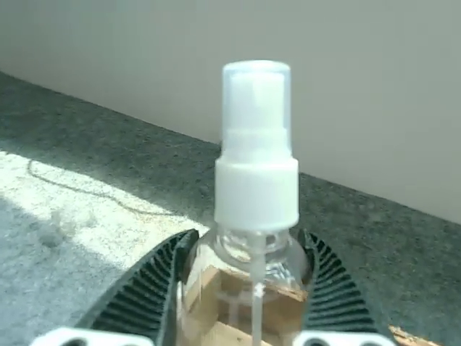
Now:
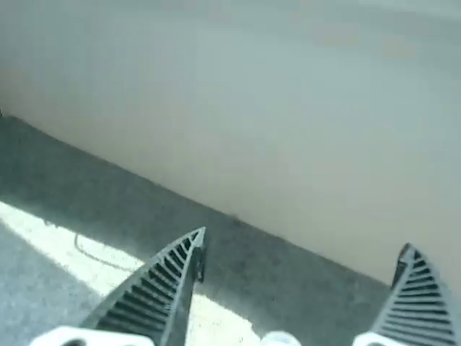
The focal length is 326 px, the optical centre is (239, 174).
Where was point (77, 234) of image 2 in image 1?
[31, 160]
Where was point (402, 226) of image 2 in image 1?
[425, 124]
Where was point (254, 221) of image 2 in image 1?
hidden
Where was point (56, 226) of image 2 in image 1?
[7, 153]
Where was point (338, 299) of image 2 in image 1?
[349, 219]
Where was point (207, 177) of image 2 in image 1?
[189, 98]
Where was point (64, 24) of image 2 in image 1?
out of view
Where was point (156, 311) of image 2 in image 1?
on the gripper
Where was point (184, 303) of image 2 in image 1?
on the gripper
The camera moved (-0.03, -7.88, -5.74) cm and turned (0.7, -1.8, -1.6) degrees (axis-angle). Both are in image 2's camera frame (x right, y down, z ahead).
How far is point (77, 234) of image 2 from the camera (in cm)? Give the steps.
In image 1: (31, 160)
Lens distortion: small
With the camera's turn undone = (31, 160) rotated by (-0.7, 1.8, 1.6) degrees = (46, 159)
Disparity in y = 159 - 234 = -75 px
Pixels from centre = 159 - 174 = -15 px
Depth = (focal length * move down - pixels from centre * move ahead) / disparity = (326 * (-7.88) - (-15) * (-5.74)) / (-75) = (-2568.88 - 86.1) / (-75) = -2654.98 / (-75) = 35.4 cm
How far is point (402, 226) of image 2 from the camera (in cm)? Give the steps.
In image 1: (425, 124)
Lens distortion: small
With the camera's turn undone = (425, 124) rotated by (-0.7, 1.8, 1.6) degrees = (440, 133)
Disparity in y = 133 - 226 = -93 px
Pixels from centre = 133 - 174 = -41 px
Depth = (focal length * move down - pixels from centre * move ahead) / disparity = (326 * (-7.88) - (-41) * (-5.74)) / (-93) = (-2568.88 - 235.34) / (-93) = -2804.22 / (-93) = 30.2 cm
